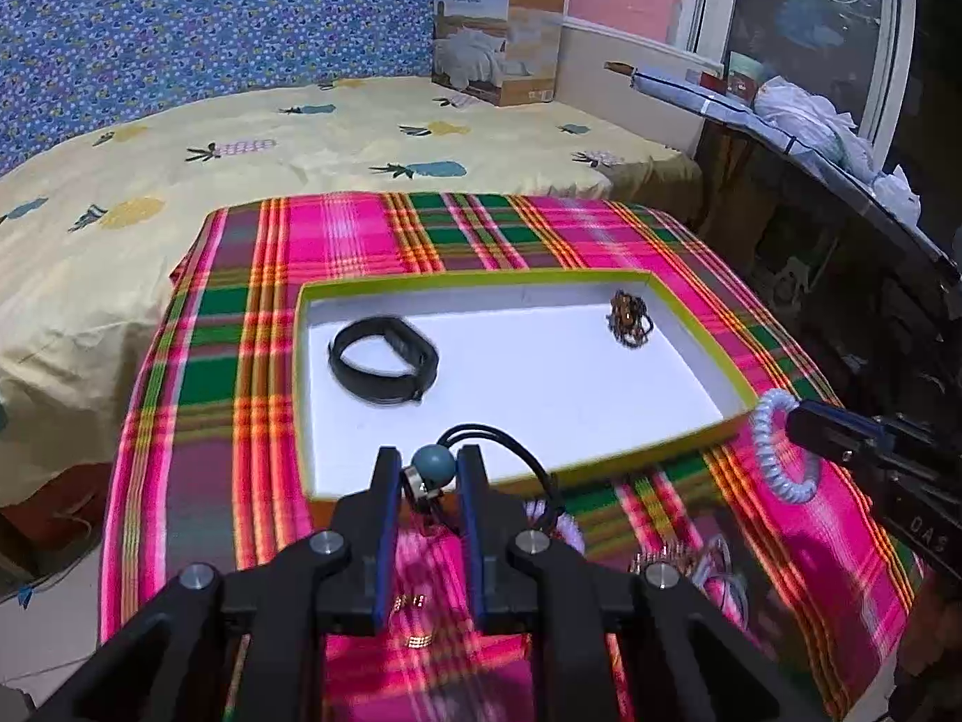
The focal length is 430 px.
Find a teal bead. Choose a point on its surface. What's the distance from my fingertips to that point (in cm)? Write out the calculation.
Where the fingertips would meet: pixel (425, 459), depth: about 13.1 cm
Teal bead: pixel (433, 462), depth: about 11.7 cm
Forward = object depth - fingertip depth = 11.7 - 13.1 = -1.4 cm
Right of the fingertips: about 0.2 cm
Down from the fingertips: about -0.3 cm
Straight-line distance = sqrt(forward^2 + right^2 + down^2) = sqrt((-1.4)^2 + 0.2^2 + (-0.3)^2) = 1.4 cm
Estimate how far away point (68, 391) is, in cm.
35.4
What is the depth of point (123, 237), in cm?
48.2
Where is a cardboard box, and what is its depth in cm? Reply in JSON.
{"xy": [495, 47], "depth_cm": 115.7}
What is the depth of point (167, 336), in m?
0.258
